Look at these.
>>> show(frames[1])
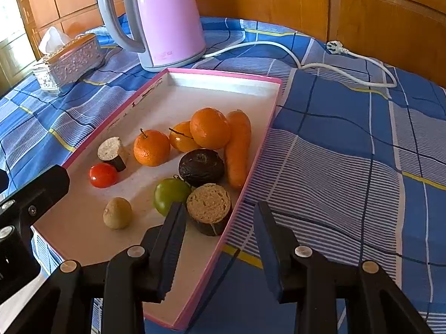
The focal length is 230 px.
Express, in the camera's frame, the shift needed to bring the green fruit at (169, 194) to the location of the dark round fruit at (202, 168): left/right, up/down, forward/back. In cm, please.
2.4 cm right / 1.9 cm up / 2.5 cm forward
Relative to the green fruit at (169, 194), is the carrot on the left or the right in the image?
Right
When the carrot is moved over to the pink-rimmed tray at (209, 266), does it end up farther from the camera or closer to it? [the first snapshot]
Closer
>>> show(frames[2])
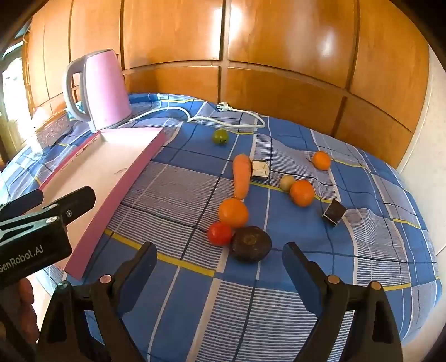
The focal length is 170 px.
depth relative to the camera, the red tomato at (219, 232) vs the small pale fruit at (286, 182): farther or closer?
Closer
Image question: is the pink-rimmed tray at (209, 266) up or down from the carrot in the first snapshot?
Down
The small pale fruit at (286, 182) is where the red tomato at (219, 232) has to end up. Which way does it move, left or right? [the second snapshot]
Right
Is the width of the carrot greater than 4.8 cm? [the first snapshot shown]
No
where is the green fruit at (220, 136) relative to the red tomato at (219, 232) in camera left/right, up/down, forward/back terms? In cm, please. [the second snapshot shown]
0.2 cm right / 15.3 cm up / 15.6 cm forward
